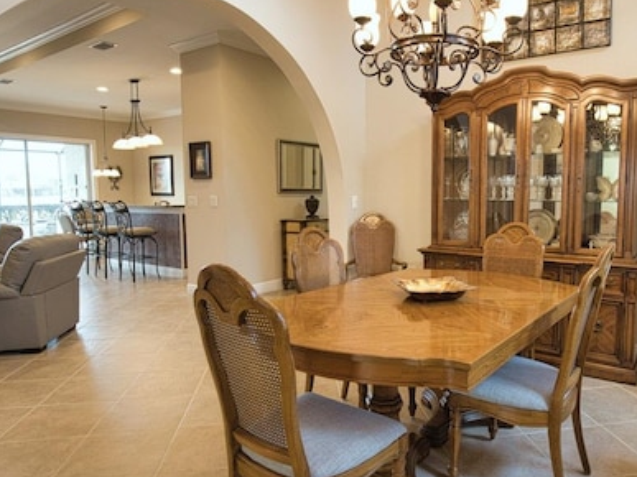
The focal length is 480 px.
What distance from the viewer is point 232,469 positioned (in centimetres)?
164

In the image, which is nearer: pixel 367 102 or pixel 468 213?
pixel 468 213

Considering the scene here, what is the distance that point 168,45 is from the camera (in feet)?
19.3

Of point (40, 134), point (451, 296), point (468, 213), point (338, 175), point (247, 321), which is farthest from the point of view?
point (40, 134)

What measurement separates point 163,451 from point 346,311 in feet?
4.02

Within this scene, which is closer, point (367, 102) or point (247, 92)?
point (367, 102)

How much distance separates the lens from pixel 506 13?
1924 millimetres

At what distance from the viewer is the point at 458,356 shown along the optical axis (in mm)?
1385

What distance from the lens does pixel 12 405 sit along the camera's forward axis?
313cm

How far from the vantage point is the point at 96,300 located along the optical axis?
19.7 feet

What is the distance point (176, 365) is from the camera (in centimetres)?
362

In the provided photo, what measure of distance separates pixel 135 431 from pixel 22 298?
6.23 feet

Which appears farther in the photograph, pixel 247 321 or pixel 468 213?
pixel 468 213

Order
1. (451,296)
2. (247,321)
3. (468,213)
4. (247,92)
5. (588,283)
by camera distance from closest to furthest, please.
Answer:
(247,321)
(588,283)
(451,296)
(468,213)
(247,92)

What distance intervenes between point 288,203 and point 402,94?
2.51m

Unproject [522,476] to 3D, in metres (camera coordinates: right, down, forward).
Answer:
(0.90, 1.05, 2.02)

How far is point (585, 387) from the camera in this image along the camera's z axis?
284cm

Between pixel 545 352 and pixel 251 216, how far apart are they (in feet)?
12.0

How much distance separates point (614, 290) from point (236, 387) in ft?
8.29

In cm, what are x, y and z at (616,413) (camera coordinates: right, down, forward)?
(166, 98, 247)

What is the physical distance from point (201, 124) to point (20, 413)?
3.57 meters

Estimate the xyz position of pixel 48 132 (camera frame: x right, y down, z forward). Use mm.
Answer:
(-5037, -2042, 9944)

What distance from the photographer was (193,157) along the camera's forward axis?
5787mm
